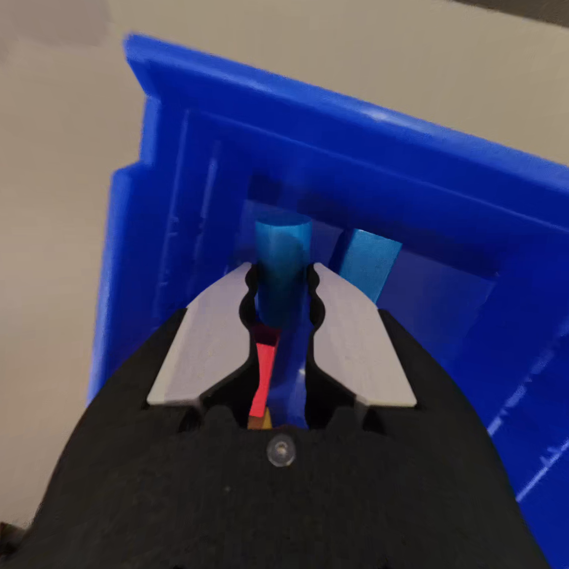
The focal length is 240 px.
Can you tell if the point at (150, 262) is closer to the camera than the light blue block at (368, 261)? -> yes
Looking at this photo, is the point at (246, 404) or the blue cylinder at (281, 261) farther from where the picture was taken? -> the blue cylinder at (281, 261)
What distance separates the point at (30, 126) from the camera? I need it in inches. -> 6.7 in
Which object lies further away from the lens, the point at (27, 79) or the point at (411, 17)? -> the point at (27, 79)
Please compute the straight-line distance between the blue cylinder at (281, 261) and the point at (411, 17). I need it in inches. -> 6.2 in
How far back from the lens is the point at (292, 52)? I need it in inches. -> 5.7 in
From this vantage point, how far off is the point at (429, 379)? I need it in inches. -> 2.7 in
